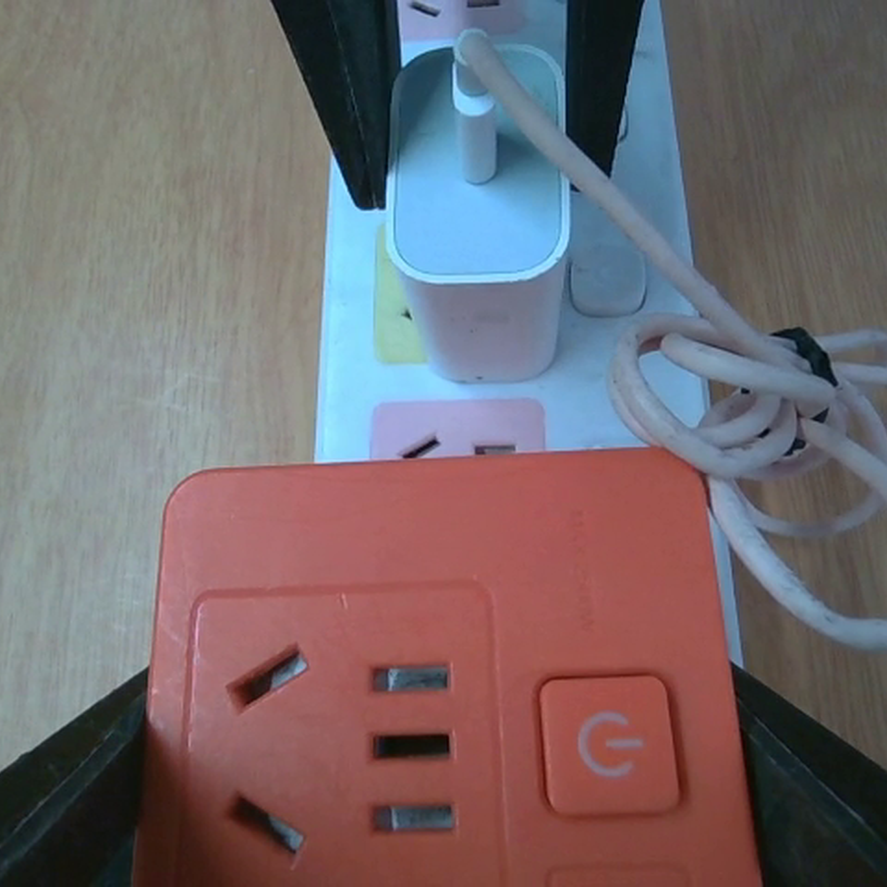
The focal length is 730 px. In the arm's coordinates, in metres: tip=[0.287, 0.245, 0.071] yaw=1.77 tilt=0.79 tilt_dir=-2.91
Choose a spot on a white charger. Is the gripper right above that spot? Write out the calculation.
White charger: pixel (477, 207)
Going straight down, the gripper lands at: (442, 695)
Error right in the picture ~ 0.006 m
Error up in the picture ~ 0.068 m
Picture right, in the arm's axes = (cos(yaw), sin(yaw)) = (cos(1.77), sin(1.77)) = (-0.198, 0.980)
Picture up, in the arm's axes = (-sin(yaw), cos(yaw)) = (-0.980, -0.198)
Move = error right * picture right + error up * picture up = 0.006 * (-0.198, 0.980) + 0.068 * (-0.980, -0.198) = (-0.068, -0.008) m
New position = tip + move = (0.287, 0.245) + (-0.068, -0.008) = (0.219, 0.237) m
Distance to move = sqrt((-0.068)**2 + (-0.008)**2) = 0.068 m
Lined up (within 0.02 m)? 0.068 >= 0.02, so no
